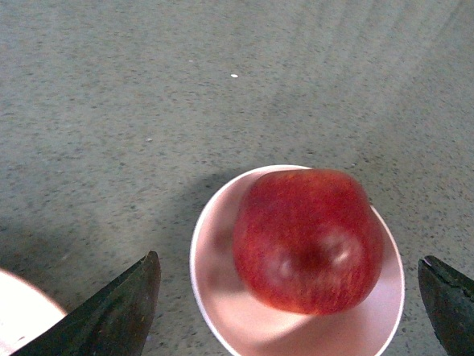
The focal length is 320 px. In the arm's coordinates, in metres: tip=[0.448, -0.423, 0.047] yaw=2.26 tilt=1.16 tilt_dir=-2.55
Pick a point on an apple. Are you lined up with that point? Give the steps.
Apple: pixel (308, 243)
Spot straight below the gripper: (231, 335)
Gap right in the image ≈ 0.020 m
Gap up in the image ≈ 0.024 m
Image right, in the arm's axes = (cos(yaw), sin(yaw)) = (cos(2.26), sin(2.26)) = (-0.636, 0.772)
Image up, in the arm's axes = (-sin(yaw), cos(yaw)) = (-0.772, -0.636)
Move = gap right · image right + gap up · image up = 0.020 · (-0.636, 0.772) + 0.024 · (-0.772, -0.636) = (-0.031, 0.000) m
Goal = tip + move = (0.448, -0.423) + (-0.031, 0.000) = (0.417, -0.423) m
Length of the move = √((-0.031)² + 0.000²) = 0.031 m
Lined up (within 0.02 m)? 0.031 ≥ 0.02, so no
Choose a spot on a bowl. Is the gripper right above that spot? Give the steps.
Bowl: pixel (298, 349)
Spot straight below the gripper: (231, 335)
Gap right in the image ≈ 0.036 m
Gap up in the image ≈ -0.006 m
Image right, in the arm's axes = (cos(yaw), sin(yaw)) = (cos(2.26), sin(2.26)) = (-0.636, 0.772)
Image up, in the arm's axes = (-sin(yaw), cos(yaw)) = (-0.772, -0.636)
Move = gap right · image right + gap up · image up = 0.036 · (-0.636, 0.772) + (-0.006) · (-0.772, -0.636) = (-0.018, 0.032) m
Goal = tip + move = (0.448, -0.423) + (-0.018, 0.032) = (0.430, -0.391) m
Length of the move = √((-0.018)² + 0.032²) = 0.037 m
Lined up (within 0.02 m)? 0.037 ≥ 0.02, so no
